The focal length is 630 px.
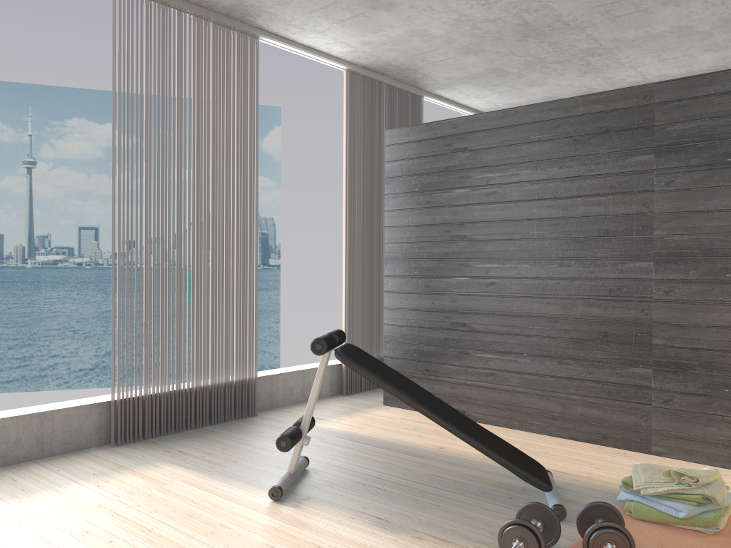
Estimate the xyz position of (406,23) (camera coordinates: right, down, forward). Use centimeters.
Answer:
(28, -174, 439)

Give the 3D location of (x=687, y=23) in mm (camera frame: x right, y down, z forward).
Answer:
(2210, -1725, 4351)

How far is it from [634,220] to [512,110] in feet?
3.61

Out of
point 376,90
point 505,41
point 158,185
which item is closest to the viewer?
point 158,185

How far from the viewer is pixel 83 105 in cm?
3091

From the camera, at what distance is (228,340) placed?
4.40 metres

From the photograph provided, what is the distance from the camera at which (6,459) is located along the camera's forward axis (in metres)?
3.37

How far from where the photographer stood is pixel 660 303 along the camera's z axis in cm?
361

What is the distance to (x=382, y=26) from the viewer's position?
443 cm

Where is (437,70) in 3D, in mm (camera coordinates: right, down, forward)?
(613, -1742, 5412)

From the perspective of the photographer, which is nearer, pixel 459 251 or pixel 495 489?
pixel 495 489

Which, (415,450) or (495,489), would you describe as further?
(415,450)

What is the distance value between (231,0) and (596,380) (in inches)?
130

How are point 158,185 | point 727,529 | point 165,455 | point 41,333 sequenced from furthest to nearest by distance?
point 41,333 → point 158,185 → point 165,455 → point 727,529

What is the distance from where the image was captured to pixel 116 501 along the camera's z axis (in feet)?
9.41

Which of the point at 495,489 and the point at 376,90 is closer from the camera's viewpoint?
the point at 495,489

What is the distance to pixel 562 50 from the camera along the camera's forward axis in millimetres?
4901

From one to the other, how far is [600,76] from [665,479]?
3.93 m

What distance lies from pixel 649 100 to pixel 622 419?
1865mm

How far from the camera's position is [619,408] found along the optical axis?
3764 millimetres

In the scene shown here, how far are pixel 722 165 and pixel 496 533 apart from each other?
2.31m

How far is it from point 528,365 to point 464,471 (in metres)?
1.07

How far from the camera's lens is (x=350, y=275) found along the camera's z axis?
5.33m
